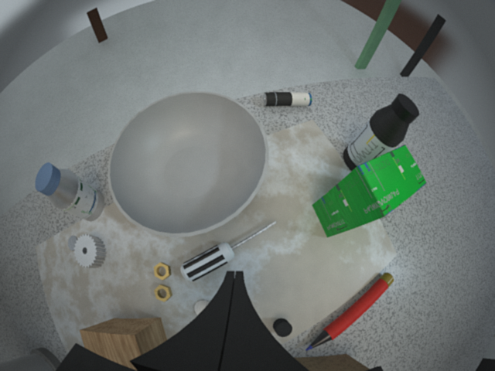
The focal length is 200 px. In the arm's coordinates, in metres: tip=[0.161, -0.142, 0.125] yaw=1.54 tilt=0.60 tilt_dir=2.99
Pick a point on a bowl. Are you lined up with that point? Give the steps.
Bowl: pixel (187, 164)
Where the gripper would land, going straight down: (235, 271)
Offset right in the image ≈ -0.059 m
Offset up in the image ≈ 0.117 m
Image right, in the arm's axes = (cos(yaw), sin(yaw)) = (cos(1.54), sin(1.54)) = (0.031, 1.000)
Image up, in the arm's axes = (-sin(yaw), cos(yaw)) = (-1.000, 0.031)
Move = offset right × image right + offset up × image up = -0.059 × (0.031, 1.000) + 0.117 × (-1.000, 0.031) = (-0.119, -0.055) m
Goal = tip + move = (0.161, -0.142) + (-0.119, -0.055) = (0.042, -0.197) m
Length of the move = √((-0.119)² + (-0.055)²) = 0.131 m
Lined up (within 0.02 m)? 0.131 ≥ 0.02, so no
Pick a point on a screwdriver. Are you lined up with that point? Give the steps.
Screwdriver: pixel (213, 258)
Where the gripper would land, going straight down: (235, 271)
Offset right in the image ≈ -0.021 m
Offset up in the image ≈ 0.012 m
Image right, in the arm's axes = (cos(yaw), sin(yaw)) = (cos(1.54), sin(1.54)) = (0.031, 1.000)
Image up, in the arm's axes = (-sin(yaw), cos(yaw)) = (-1.000, 0.031)
Move = offset right × image right + offset up × image up = -0.021 × (0.031, 1.000) + 0.012 × (-1.000, 0.031) = (-0.013, -0.021) m
Goal = tip + move = (0.161, -0.142) + (-0.013, -0.021) = (0.148, -0.163) m
Length of the move = √((-0.013)² + (-0.021)²) = 0.025 m
Lined up (within 0.02 m)? 0.025 ≥ 0.02, so no
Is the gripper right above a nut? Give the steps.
Nut: pixel (158, 273)
Where the gripper would land, going straight down: (235, 271)
Offset right in the image ≈ -0.080 m
Offset up in the image ≈ -0.008 m
Image right, in the arm's axes = (cos(yaw), sin(yaw)) = (cos(1.54), sin(1.54)) = (0.031, 1.000)
Image up, in the arm's axes = (-sin(yaw), cos(yaw)) = (-1.000, 0.031)
Move = offset right × image right + offset up × image up = -0.080 × (0.031, 1.000) + (-0.008) × (-1.000, 0.031) = (0.006, -0.080) m
Goal = tip + move = (0.161, -0.142) + (0.006, -0.080) = (0.167, -0.222) m
Length of the move = √(0.006² + (-0.080)²) = 0.080 m
Lined up (within 0.02 m)? 0.080 ≥ 0.02, so no
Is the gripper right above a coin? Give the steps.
Coin: pixel (200, 306)
Where the gripper would land, going straight down: (235, 271)
Offset right in the image ≈ -0.035 m
Offset up in the image ≈ -0.039 m
Image right, in the arm's axes = (cos(yaw), sin(yaw)) = (cos(1.54), sin(1.54)) = (0.031, 1.000)
Image up, in the arm's axes = (-sin(yaw), cos(yaw)) = (-1.000, 0.031)
Move = offset right × image right + offset up × image up = -0.035 × (0.031, 1.000) + (-0.039) × (-1.000, 0.031) = (0.038, -0.036) m
Goal = tip + move = (0.161, -0.142) + (0.038, -0.036) = (0.199, -0.178) m
Length of the move = √(0.038² + (-0.036)²) = 0.052 m
Lined up (within 0.02 m)? 0.052 ≥ 0.02, so no
